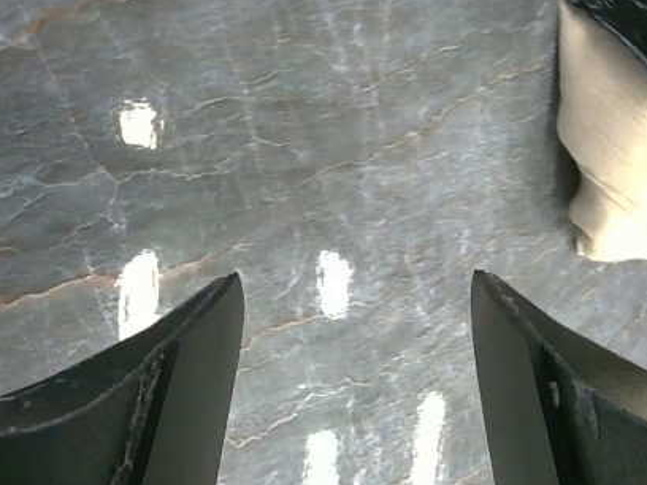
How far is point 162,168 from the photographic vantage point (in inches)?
6.67

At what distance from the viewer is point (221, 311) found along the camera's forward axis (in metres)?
0.126

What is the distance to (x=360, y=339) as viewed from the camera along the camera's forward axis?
22.8 centimetres

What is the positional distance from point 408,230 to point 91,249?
0.111 m

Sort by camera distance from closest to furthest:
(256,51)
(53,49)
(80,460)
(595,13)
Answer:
(80,460), (53,49), (256,51), (595,13)

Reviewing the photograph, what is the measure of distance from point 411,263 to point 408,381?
0.050 meters

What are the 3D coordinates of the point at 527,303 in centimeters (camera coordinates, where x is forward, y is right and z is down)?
(12.0, 4.0, 1.2)

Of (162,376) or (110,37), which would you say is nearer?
(162,376)

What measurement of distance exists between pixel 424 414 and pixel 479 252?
0.235 ft

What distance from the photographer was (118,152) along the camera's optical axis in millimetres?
162

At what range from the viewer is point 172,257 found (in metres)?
0.178

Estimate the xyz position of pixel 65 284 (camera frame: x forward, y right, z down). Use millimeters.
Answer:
(164, -66, 11)

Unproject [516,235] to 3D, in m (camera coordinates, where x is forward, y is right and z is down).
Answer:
(0.265, 0.083, -0.003)

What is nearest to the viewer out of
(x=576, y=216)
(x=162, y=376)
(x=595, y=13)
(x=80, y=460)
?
(x=80, y=460)

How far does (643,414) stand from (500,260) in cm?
20.1

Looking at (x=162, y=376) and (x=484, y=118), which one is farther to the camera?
(x=484, y=118)

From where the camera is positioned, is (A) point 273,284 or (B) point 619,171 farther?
(B) point 619,171

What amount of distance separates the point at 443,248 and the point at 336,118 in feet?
0.243

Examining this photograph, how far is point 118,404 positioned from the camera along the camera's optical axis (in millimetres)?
78

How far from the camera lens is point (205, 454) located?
0.377 ft

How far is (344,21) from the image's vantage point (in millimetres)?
189

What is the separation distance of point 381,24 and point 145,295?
0.110 m

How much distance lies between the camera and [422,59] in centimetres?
21.0
